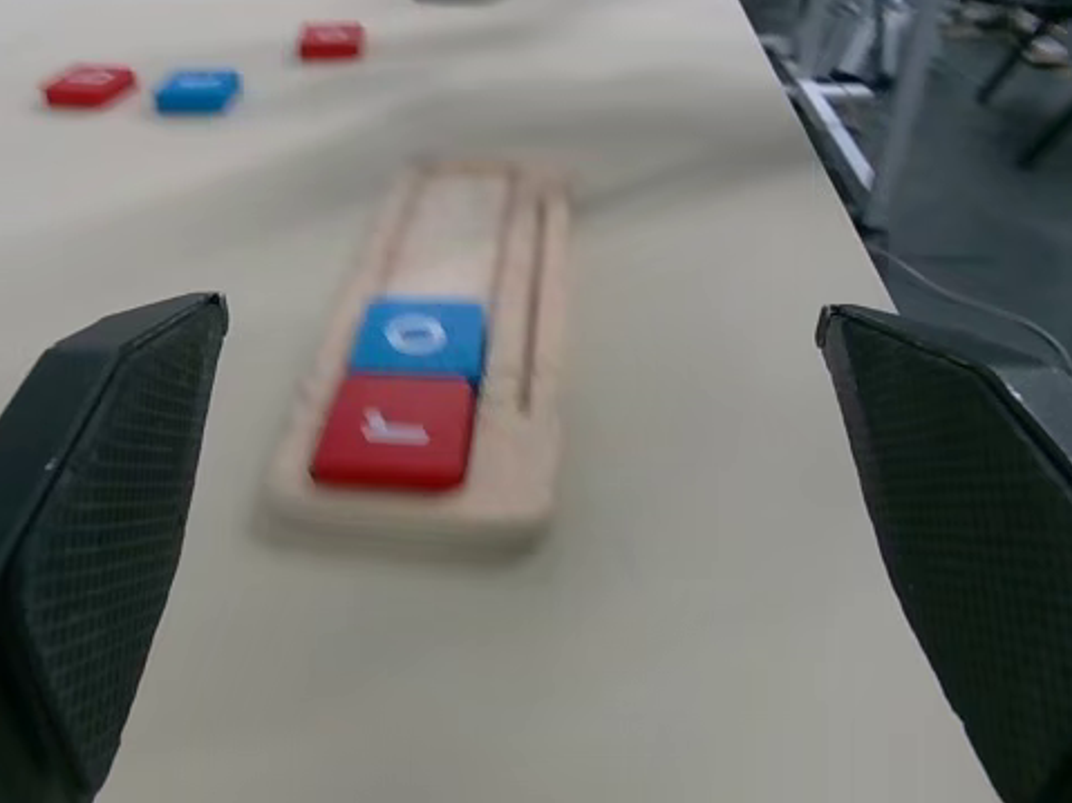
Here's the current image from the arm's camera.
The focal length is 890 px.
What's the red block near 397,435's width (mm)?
about 31 mm
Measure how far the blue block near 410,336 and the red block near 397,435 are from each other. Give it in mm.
about 33 mm
